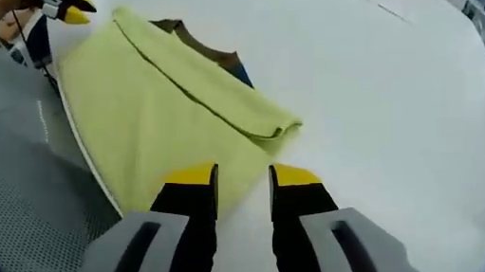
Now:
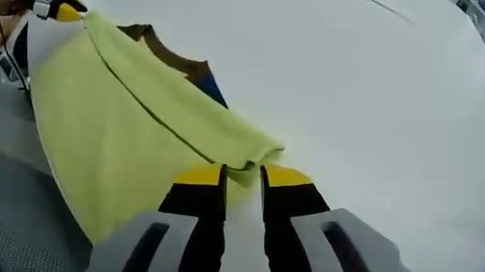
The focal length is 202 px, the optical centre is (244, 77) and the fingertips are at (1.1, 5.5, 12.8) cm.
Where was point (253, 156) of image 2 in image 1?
[279, 125]
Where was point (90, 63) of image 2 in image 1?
[123, 52]
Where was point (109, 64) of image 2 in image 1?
[144, 53]
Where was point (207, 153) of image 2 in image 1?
[239, 125]
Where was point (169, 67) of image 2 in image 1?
[202, 56]
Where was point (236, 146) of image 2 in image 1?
[264, 119]
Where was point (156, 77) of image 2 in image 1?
[190, 64]
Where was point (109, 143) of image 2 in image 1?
[147, 121]
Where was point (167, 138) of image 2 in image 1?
[203, 114]
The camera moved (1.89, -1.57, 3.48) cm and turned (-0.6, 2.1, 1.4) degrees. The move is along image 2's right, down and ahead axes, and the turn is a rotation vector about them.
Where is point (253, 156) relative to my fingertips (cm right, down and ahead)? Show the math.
Same point in image 1: (279, 125)
Lens distortion: too large to triangulate
Estimated depth ≈ 14.1 cm
Right of the camera ≈ 0.6 cm
Down from the camera ≈ 5.9 cm
From the fingertips = (right, down, depth) - fingertips = (0.6, 5.9, 14.1) - (1.1, 5.5, 12.8) = (-0.5, 0.4, 1.3) cm
Between the fingers? maybe
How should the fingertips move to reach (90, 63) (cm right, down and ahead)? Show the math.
Same point in image 1: (123, 52)
Lens distortion: too large to triangulate
Estimated depth ≈ 20.9 cm
Right of the camera ≈ -20.4 cm
Down from the camera ≈ -1.9 cm
From the fingertips = (right, down, depth) - fingertips = (-20.4, -1.9, 20.9) - (1.1, 5.5, 12.8) = (-21.5, -7.4, 8.1) cm
Between the fingers? no
